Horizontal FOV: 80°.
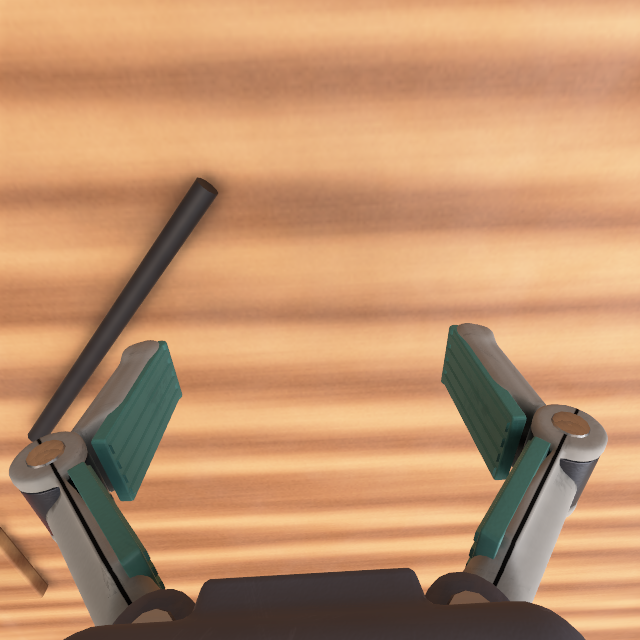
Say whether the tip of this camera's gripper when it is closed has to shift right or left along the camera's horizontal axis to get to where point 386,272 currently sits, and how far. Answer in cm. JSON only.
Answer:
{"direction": "right", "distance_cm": 3.5}

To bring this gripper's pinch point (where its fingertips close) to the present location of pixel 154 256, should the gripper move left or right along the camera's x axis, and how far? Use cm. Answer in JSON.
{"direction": "left", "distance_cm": 6.7}

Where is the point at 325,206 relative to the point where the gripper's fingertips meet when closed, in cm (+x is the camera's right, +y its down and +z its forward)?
(0.6, -6.3, 2.8)

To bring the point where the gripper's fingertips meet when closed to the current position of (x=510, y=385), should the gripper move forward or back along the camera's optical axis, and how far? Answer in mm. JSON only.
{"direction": "back", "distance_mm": 35}

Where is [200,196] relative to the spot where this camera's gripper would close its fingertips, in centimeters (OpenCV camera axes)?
(-4.4, -6.3, 1.4)

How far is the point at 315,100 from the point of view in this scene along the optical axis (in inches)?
5.63

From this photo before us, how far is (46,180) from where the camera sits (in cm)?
15.4

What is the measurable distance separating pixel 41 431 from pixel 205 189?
0.169 meters

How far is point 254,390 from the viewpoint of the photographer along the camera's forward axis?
0.214 metres

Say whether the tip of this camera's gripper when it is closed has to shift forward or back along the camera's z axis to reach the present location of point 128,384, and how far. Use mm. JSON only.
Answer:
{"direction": "back", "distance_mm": 27}

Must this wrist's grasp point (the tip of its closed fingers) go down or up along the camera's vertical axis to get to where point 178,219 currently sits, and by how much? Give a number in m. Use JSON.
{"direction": "up", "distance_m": 0.055}

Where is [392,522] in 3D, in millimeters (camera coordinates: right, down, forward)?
(54, 152, 285)

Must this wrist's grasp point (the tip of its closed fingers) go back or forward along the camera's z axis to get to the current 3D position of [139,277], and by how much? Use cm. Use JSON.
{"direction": "forward", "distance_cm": 3.1}

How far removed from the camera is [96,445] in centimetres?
9.2

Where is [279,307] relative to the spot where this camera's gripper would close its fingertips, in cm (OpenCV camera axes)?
(-1.7, -2.0, 5.2)

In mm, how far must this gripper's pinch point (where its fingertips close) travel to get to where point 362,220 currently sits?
70

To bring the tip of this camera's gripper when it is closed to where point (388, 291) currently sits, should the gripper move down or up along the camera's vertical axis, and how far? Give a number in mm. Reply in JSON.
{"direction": "up", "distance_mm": 28}

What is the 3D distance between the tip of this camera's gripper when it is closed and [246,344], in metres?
0.071
